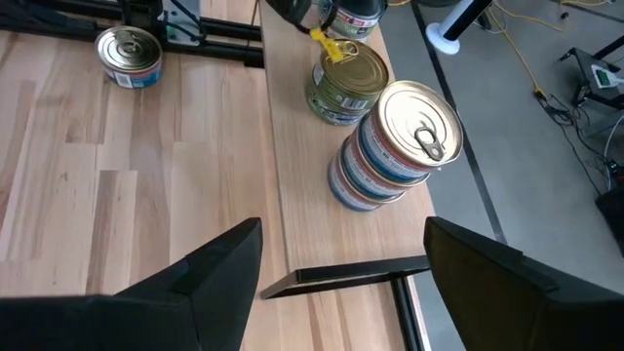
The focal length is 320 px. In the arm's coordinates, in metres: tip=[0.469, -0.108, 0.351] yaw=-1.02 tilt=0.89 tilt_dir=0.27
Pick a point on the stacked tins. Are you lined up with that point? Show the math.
Stacked tins: at (395, 147)
Where the gripper would land if it went straight down: (235, 310)
Offset right in the picture ≈ 0.086 m
Offset up in the picture ≈ 0.106 m
Picture right, in the arm's axes = (cos(yaw), sin(yaw)) = (cos(-1.02), sin(-1.02)) = (0.523, -0.852)
Picture up, in the arm's axes = (-sin(yaw), cos(yaw)) = (0.852, 0.523)
Move = offset right × picture right + offset up × picture up = 0.086 × (0.523, -0.852) + 0.106 × (0.852, 0.523) = (0.135, -0.018) m
Target = tip + move = (0.469, -0.108) + (0.135, -0.018) = (0.604, -0.126) m
Length of the move = √(0.135² + (-0.018)²) = 0.136 m
Lined up (within 0.02 m)? 0.136 ≥ 0.02, so no
